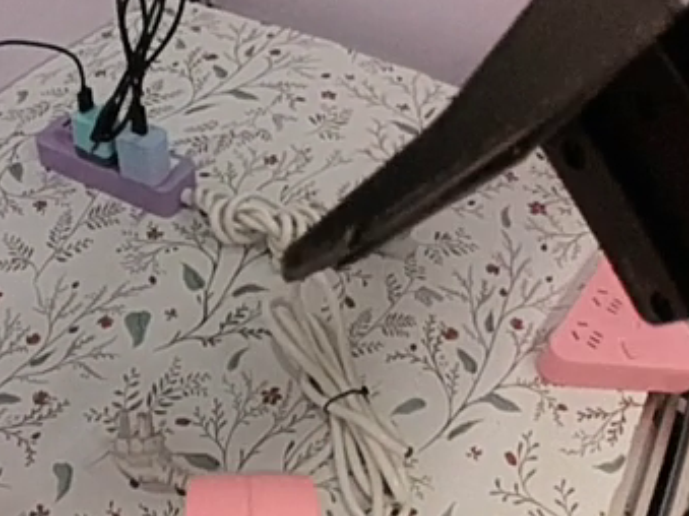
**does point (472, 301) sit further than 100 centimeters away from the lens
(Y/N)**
N

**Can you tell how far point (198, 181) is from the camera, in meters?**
0.605 meters

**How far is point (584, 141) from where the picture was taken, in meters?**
0.141 meters

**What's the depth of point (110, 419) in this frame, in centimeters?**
43.4 centimeters

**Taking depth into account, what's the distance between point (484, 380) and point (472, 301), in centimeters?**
7.5 centimeters

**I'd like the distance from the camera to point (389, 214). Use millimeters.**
109 millimeters

